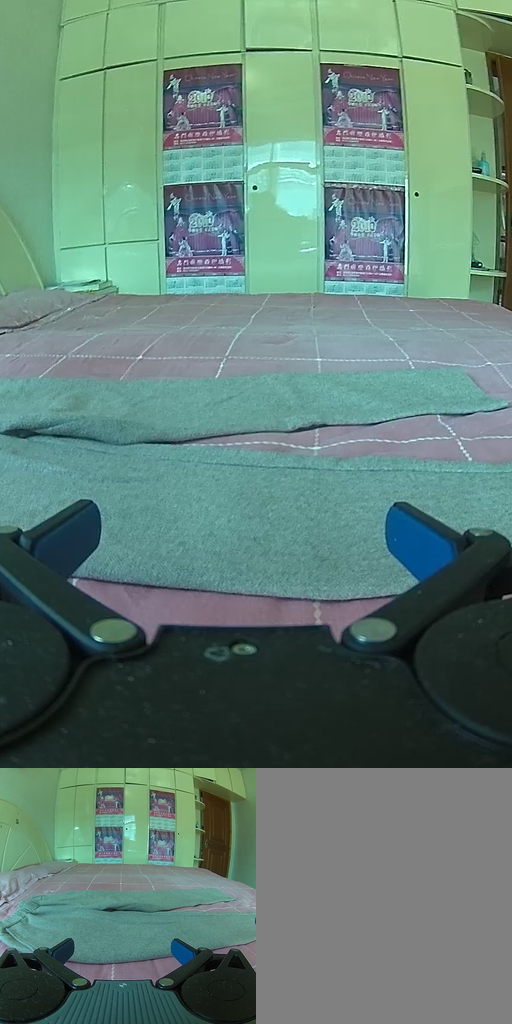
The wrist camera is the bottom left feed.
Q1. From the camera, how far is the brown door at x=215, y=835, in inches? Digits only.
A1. 91.8

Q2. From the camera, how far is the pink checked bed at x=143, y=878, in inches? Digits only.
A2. 32.8

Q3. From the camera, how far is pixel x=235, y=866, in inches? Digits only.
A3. 98.1

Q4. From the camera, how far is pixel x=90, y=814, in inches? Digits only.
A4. 69.4

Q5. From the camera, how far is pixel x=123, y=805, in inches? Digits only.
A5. 69.2

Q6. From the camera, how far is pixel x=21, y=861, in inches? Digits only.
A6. 41.7

